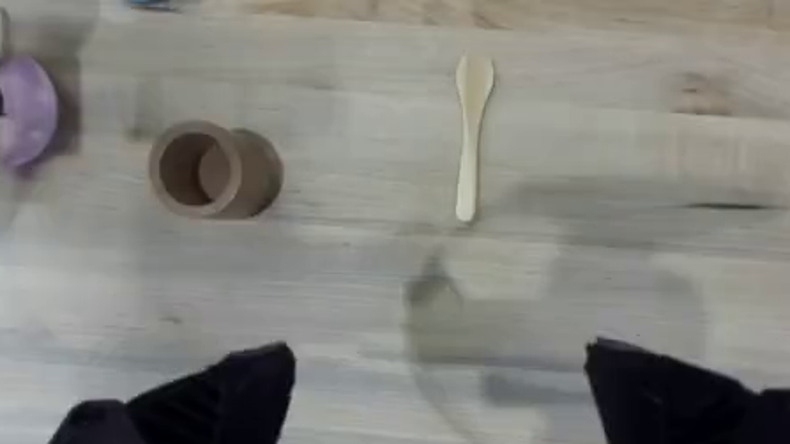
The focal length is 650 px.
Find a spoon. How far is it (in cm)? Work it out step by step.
Position in the image: (469, 108)
Opposite edges: (474, 57), (474, 220)
Span in pixels = 220 − 57 = 163 px
Actual span ≈ 10.6 cm
Depth = focal length × actual span ÷ span in pixels = 650 × 10.6 ÷ 163 = 42.3 cm
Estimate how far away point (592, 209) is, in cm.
43.5
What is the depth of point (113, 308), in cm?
46.0
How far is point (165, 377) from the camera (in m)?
0.465
